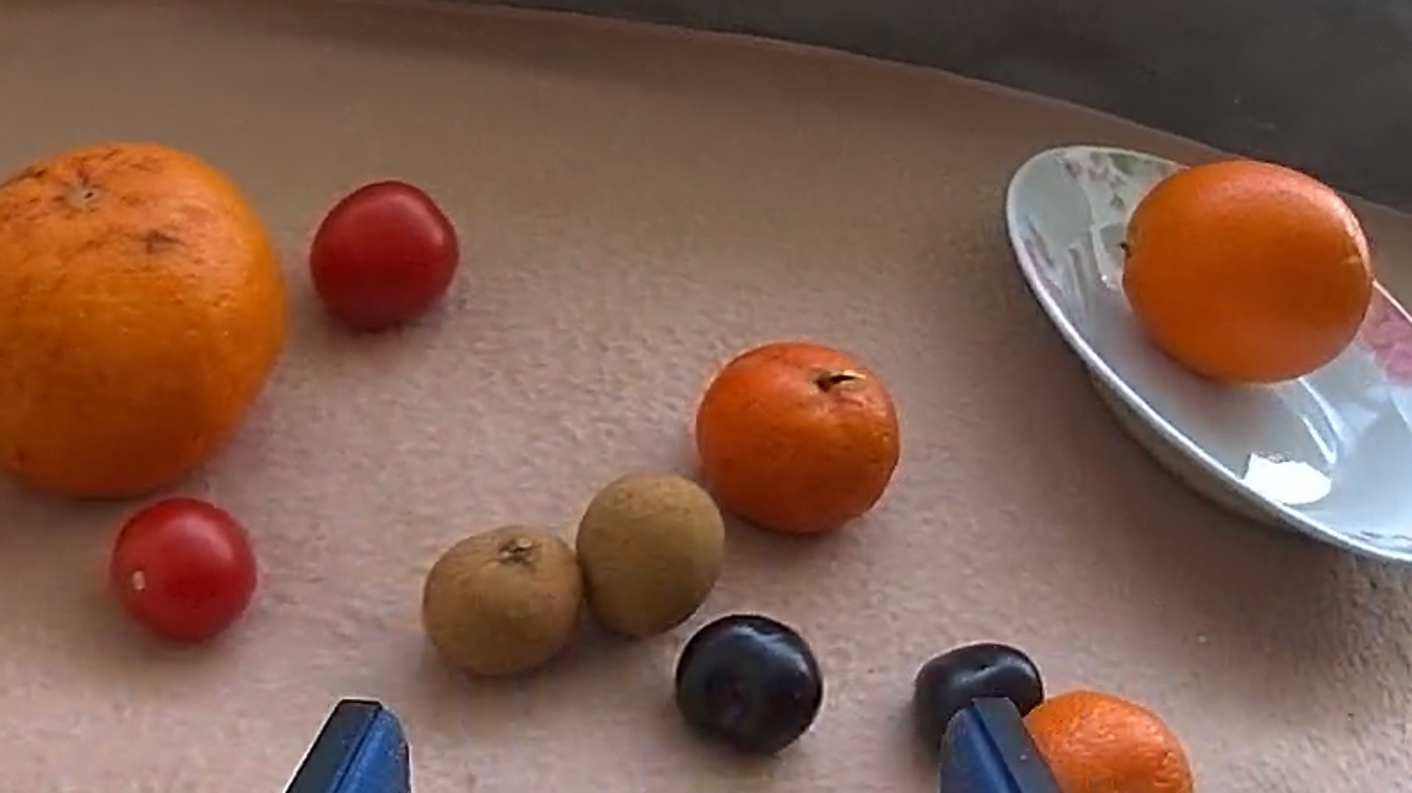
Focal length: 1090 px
<question>To drag a cursor across this photo from the rough orange located at (799, 439) to the big orange located at (91, 337), which way would you move the mouse, left or right?</question>
<answer>Left</answer>
<question>After rotating the picture a whole turn, is the rough orange located at (799, 439) on the right or left of the big orange located at (91, 337)?</question>
<answer>Right</answer>
